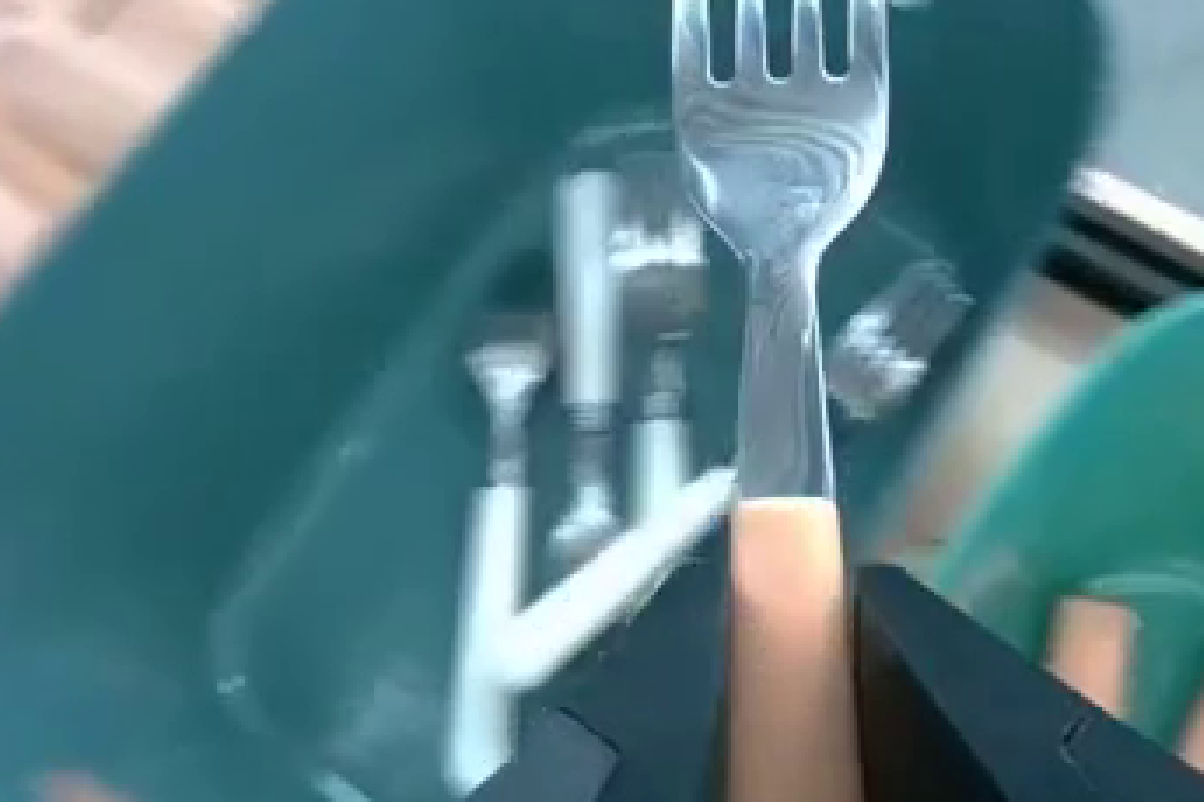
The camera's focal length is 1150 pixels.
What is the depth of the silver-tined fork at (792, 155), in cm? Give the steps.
True span ≈ 2.2 cm
Endpoints: (684, 155), (883, 155)
Span in pixels = 883 - 684 = 199 px
Depth = focal length · true span / span in pixels = 1150 · 2.2 / 199 = 12.7 cm
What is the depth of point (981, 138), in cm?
29.5
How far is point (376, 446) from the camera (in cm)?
35.0
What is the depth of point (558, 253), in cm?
36.6
